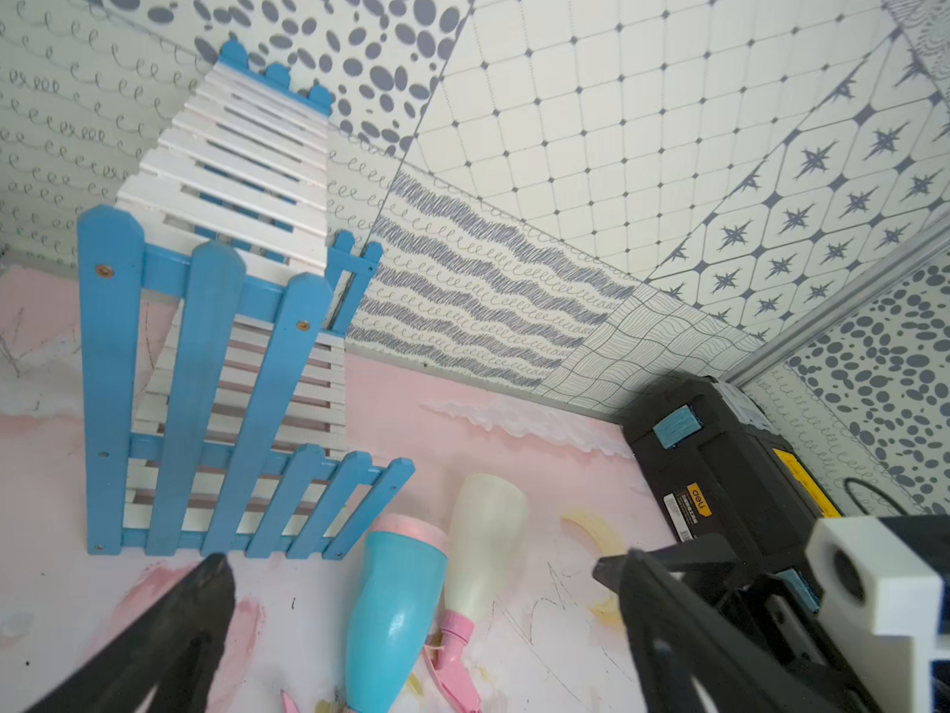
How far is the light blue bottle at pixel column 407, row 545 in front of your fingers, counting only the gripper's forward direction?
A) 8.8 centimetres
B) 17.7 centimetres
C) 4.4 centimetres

B)

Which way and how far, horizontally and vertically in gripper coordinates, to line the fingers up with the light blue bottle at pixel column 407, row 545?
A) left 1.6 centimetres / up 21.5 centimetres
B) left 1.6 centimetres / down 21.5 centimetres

B)

